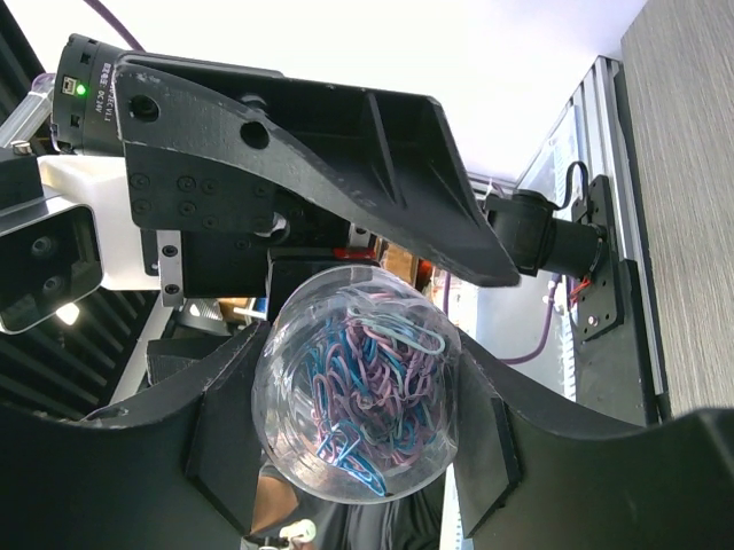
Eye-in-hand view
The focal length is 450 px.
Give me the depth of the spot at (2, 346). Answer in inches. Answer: 93.2 inches.
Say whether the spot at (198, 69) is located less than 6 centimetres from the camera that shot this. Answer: Nope.
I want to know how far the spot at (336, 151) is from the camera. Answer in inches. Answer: Somewhere near 5.6 inches.
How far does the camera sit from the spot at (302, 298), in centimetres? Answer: It's roughly 12.8 centimetres from the lens.
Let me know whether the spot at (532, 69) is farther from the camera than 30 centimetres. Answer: Yep.
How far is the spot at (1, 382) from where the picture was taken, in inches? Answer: That's 95.3 inches.
